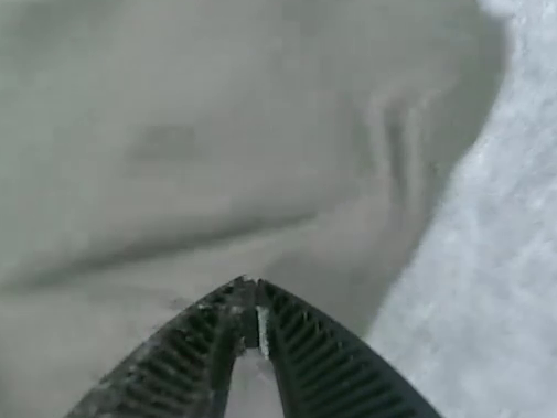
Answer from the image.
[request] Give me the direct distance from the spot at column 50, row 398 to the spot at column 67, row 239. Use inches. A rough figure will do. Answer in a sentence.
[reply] The estimated distance from the spot at column 67, row 239 to the spot at column 50, row 398 is 2 inches.
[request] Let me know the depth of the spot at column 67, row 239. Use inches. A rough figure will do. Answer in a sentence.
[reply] The spot at column 67, row 239 lies at roughly 6 inches from the camera.
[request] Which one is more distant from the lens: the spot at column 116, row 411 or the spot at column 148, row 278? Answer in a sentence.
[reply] Between the spot at column 148, row 278 and the spot at column 116, row 411, the one that lies farther from the camera is the spot at column 148, row 278.
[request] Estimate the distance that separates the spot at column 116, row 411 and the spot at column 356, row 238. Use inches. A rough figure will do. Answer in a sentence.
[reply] The distance from the spot at column 116, row 411 to the spot at column 356, row 238 is 4 inches.
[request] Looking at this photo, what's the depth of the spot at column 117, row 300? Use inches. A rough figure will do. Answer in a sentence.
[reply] From the lens, the spot at column 117, row 300 is about 6 inches away.
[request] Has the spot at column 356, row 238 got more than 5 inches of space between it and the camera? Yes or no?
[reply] yes
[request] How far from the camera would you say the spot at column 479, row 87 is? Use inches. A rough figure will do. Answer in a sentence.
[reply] Along the camera's viewing axis, the spot at column 479, row 87 is 6 inches out.
